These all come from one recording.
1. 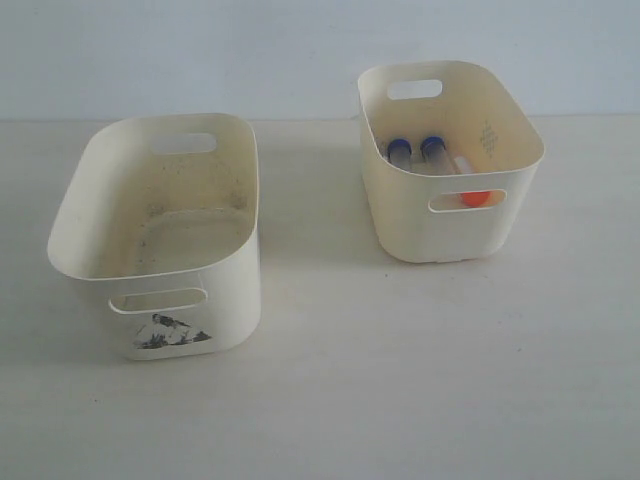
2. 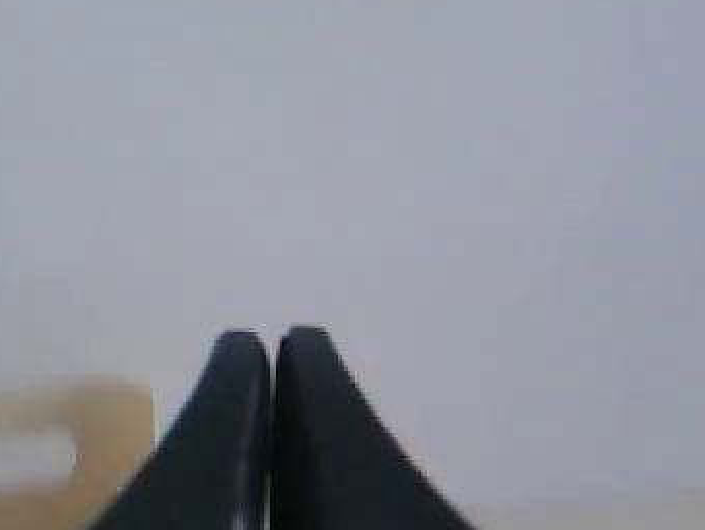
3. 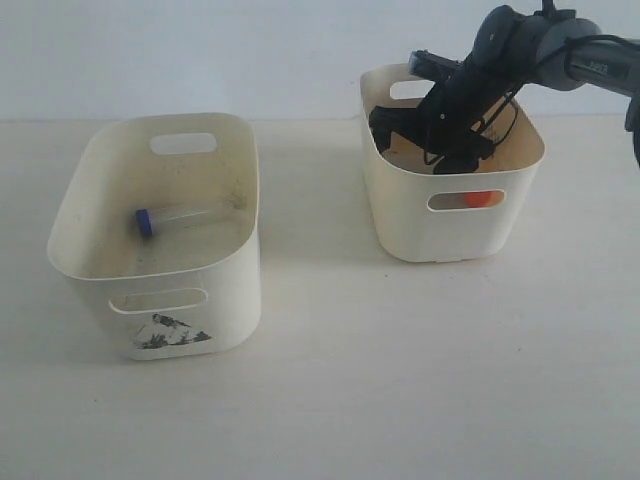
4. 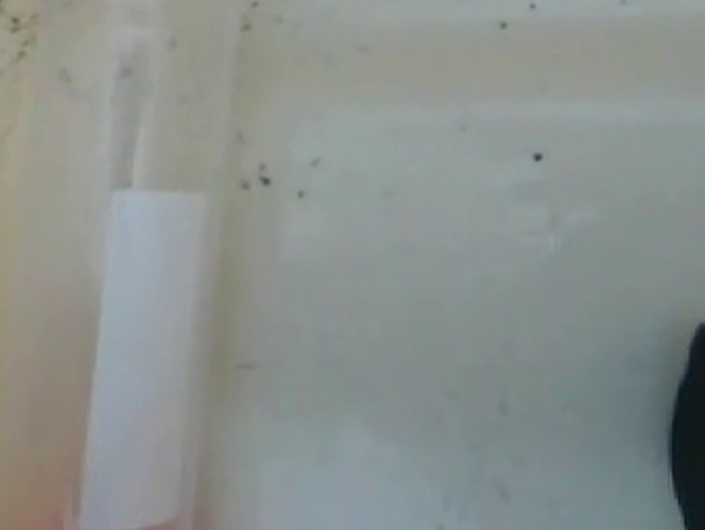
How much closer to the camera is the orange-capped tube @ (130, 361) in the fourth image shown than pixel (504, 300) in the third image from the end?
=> 56.8 cm
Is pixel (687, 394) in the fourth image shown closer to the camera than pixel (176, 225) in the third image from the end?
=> yes
